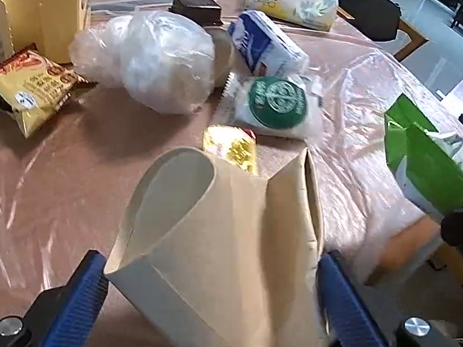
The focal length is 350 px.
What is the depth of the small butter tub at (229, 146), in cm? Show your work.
Actual size: about 4.0 cm
Edge pixels: (205, 130), (257, 156)
Apparent size = sqrt((257 - 205)^2 + (156 - 130)^2) = 58 px
Depth = focal length * actual size / apparent size = 350 * 4.0 / 58 = 24.1 cm
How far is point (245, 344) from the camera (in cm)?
9.2
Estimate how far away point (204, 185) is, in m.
0.10
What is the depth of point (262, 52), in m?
0.27
